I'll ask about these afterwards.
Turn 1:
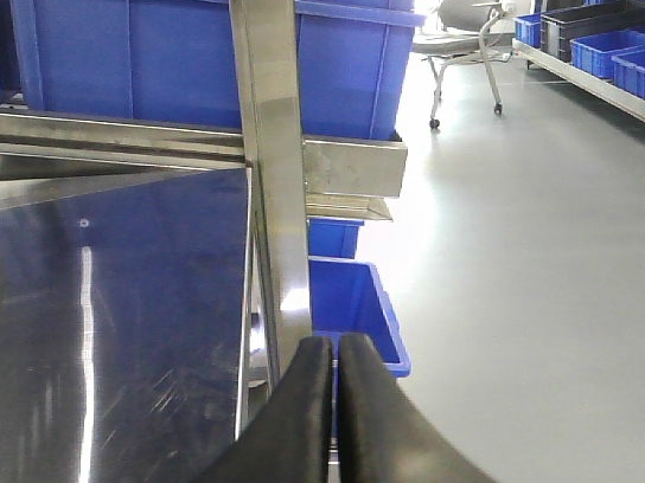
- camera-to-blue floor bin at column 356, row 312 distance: 127 cm.
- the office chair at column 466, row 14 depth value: 335 cm.
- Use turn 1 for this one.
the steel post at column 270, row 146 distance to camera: 63 cm.
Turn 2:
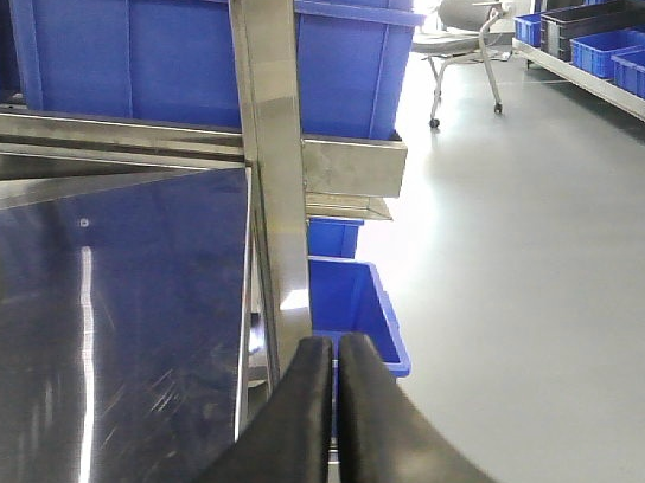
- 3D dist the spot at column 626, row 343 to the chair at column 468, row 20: 237 cm.
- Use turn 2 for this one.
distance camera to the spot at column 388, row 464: 7 cm.
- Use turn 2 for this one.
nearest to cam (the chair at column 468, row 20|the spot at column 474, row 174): The spot at column 474, row 174.
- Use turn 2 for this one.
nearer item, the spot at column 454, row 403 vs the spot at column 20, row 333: The spot at column 20, row 333.
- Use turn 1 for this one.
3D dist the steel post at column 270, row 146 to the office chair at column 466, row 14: 310 cm.
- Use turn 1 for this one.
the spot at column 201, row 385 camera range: 34 cm.
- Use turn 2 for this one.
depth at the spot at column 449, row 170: 264 cm.
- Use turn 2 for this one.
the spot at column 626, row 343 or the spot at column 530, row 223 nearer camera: The spot at column 626, row 343.
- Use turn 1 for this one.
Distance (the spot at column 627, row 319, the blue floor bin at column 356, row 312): 86 cm.
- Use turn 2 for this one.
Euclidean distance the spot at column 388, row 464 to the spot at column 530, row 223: 223 cm.
